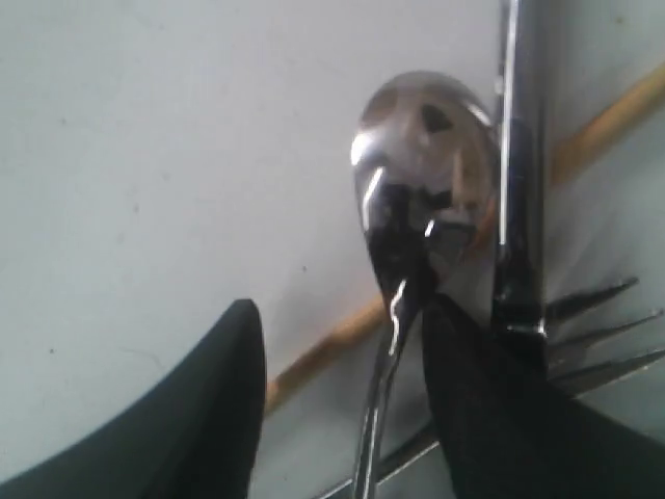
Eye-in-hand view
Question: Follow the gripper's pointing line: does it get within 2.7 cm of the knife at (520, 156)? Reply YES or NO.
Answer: NO

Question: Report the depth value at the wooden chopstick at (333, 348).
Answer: 13.0 cm

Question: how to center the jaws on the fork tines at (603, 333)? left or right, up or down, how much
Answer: Right: 6.3 cm; up: 0.8 cm

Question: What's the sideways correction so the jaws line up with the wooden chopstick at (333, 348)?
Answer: Right: 0.1 cm

